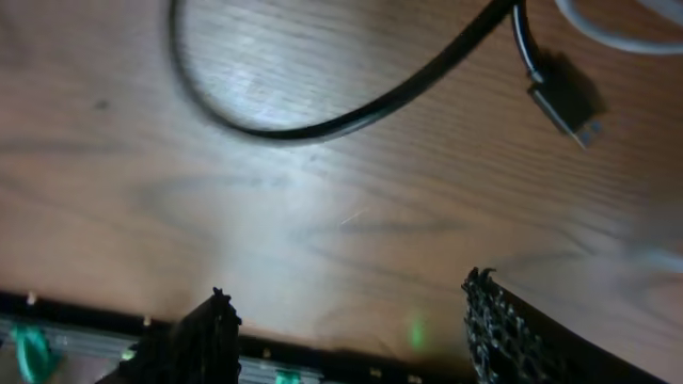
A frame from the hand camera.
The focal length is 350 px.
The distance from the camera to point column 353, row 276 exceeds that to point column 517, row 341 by 18.4 centimetres.
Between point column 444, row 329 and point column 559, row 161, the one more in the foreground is point column 559, row 161.
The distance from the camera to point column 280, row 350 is 33.1 centimetres.
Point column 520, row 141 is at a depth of 16.8 centimetres.
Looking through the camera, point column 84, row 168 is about 19.8 centimetres away.
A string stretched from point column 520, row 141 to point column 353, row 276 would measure 14.3 centimetres.
